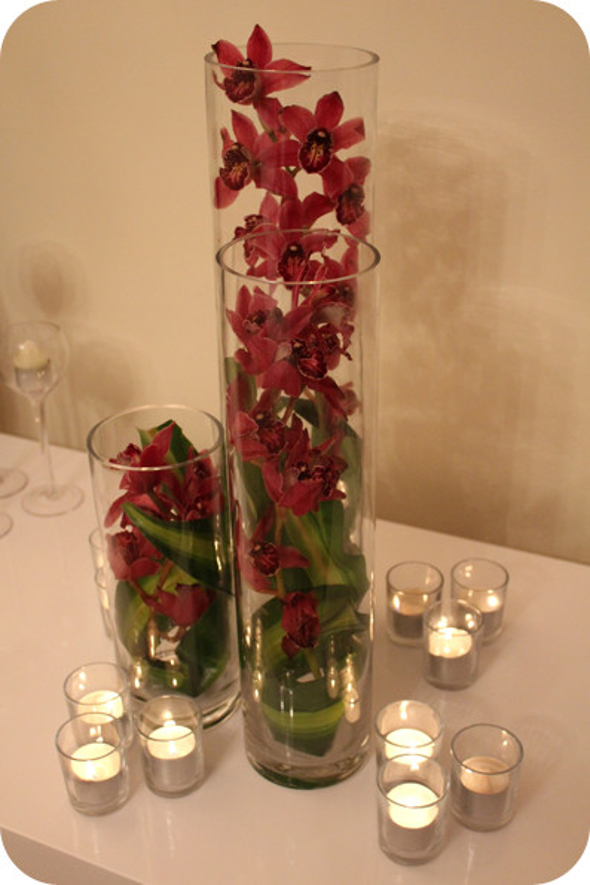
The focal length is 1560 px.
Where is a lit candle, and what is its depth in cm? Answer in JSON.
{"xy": [171, 759], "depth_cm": 101.8}
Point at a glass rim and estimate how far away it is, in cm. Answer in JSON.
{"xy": [303, 46], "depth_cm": 103.3}
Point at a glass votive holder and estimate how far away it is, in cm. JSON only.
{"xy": [412, 808], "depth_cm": 96.4}
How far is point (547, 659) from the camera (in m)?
1.142
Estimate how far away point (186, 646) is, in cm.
107.4
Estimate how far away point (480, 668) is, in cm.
113.9
